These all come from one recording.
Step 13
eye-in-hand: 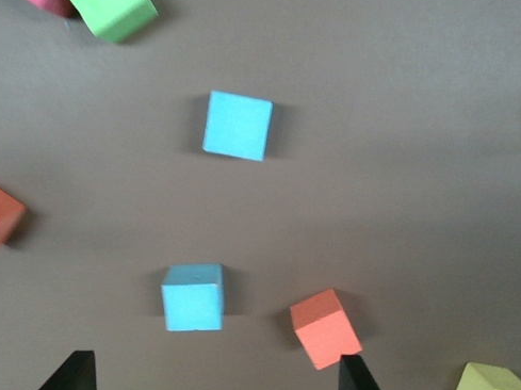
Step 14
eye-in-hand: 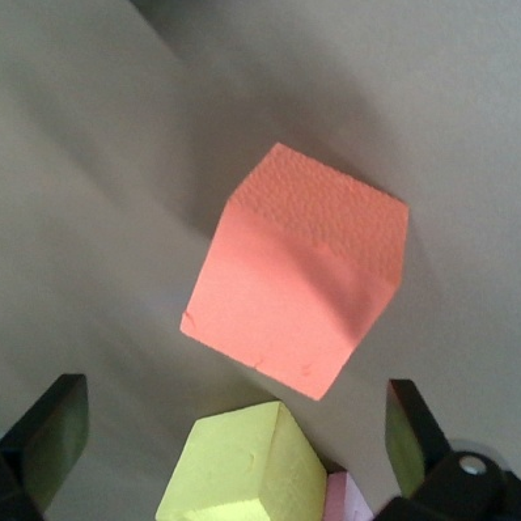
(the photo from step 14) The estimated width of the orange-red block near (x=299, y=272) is 59 millimetres.
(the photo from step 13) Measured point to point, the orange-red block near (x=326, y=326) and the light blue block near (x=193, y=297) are 158 millimetres apart.
